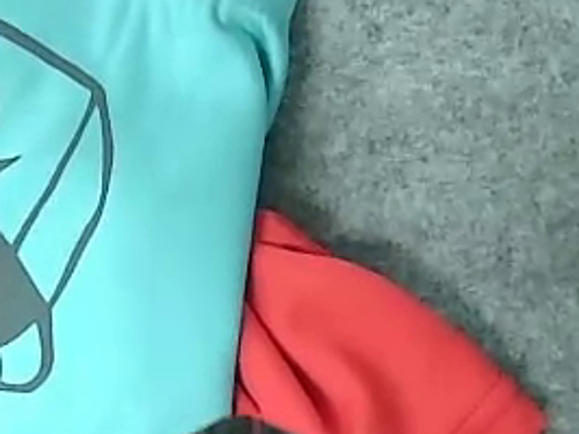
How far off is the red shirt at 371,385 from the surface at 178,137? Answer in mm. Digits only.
92
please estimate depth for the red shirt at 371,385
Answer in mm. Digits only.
263
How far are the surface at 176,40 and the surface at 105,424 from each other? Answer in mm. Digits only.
119
